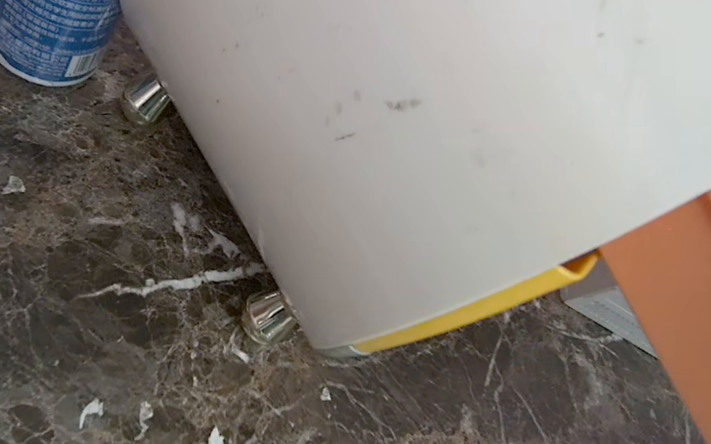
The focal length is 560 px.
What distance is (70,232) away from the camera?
245mm

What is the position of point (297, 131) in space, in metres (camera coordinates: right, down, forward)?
(-0.020, -0.028, 0.183)

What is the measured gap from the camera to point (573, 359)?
1.575ft

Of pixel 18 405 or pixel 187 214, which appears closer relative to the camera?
pixel 18 405

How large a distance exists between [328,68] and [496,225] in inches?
2.45

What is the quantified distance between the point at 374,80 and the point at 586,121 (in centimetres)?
5.2

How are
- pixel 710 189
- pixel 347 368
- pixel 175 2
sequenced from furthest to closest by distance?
1. pixel 347 368
2. pixel 175 2
3. pixel 710 189

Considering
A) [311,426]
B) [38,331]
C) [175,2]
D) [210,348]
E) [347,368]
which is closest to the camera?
[175,2]

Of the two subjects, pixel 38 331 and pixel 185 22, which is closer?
pixel 185 22

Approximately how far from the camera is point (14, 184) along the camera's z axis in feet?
0.767

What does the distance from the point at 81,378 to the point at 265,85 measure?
5.73 inches

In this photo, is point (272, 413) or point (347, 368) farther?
point (347, 368)

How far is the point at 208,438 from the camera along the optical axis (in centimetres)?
25.9

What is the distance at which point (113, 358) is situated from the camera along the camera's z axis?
0.789 ft

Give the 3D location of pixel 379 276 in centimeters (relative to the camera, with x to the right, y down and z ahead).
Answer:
(0.6, 1.6, 18.3)

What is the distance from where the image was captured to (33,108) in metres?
0.252

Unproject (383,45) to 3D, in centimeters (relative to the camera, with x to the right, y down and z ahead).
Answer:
(0.6, -4.5, 15.8)

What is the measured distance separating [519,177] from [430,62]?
3.5cm

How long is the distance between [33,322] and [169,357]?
6.5 cm

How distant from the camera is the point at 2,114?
0.790 feet

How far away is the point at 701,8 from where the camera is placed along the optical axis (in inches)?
5.55

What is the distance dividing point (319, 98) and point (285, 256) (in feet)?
0.211

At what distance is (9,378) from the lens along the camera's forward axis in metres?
0.208
